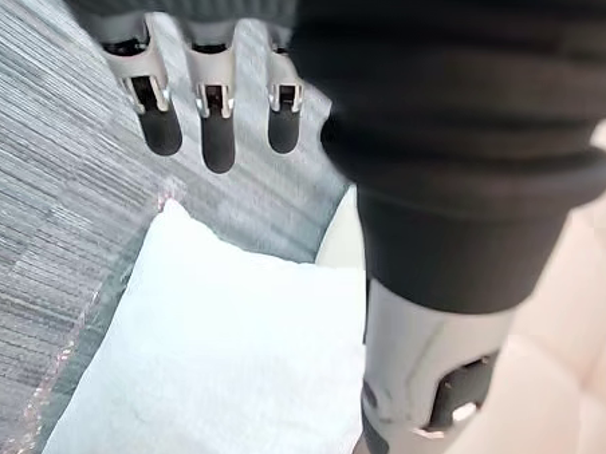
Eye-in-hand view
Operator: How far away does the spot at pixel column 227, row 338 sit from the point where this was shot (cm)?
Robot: It's about 44.7 centimeters away.
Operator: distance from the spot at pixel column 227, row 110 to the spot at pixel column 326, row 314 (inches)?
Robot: Around 12.6 inches.
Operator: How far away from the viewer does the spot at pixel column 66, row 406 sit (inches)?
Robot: Roughly 20.7 inches.
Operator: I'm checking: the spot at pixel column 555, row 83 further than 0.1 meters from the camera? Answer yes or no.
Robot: no
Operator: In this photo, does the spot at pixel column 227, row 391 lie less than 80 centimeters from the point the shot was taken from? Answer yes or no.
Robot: yes
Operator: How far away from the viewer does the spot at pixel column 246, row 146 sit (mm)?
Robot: It's about 732 millimeters away.
